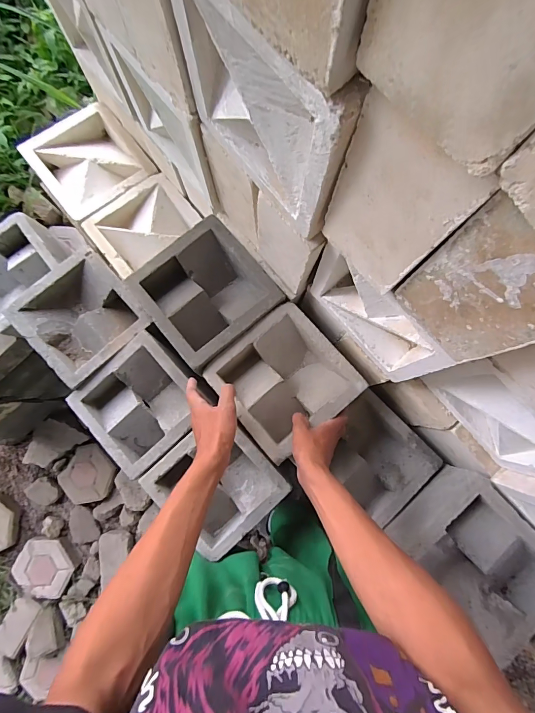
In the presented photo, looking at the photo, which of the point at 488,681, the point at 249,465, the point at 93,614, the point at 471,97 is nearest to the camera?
the point at 471,97

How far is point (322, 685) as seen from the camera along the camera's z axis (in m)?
0.272

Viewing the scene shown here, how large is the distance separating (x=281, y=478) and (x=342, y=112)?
0.574 m

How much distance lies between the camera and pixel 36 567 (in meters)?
1.275

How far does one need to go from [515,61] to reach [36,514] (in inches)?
64.69

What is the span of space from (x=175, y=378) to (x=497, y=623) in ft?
2.104

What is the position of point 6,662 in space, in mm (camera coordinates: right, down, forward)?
(-889, 1043, 1254)

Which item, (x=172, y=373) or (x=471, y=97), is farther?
(x=172, y=373)

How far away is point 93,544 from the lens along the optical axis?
4.284 feet

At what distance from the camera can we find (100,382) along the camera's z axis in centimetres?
69.3

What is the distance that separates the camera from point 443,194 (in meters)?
0.239

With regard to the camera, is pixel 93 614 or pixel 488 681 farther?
pixel 93 614

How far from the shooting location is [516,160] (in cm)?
17.8

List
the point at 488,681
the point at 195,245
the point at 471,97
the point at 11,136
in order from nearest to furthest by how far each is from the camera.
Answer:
1. the point at 471,97
2. the point at 488,681
3. the point at 195,245
4. the point at 11,136

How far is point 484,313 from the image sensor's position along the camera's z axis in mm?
300

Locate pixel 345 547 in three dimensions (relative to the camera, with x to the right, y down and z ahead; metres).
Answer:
(0.093, 0.228, 0.439)

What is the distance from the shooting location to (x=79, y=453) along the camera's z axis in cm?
130.9

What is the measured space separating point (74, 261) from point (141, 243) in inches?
5.11

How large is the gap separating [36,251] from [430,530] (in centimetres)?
94.5

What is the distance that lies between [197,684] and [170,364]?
51.0 centimetres

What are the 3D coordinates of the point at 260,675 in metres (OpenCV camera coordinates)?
(-0.006, 0.247, 0.285)

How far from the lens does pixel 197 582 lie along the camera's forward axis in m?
0.537
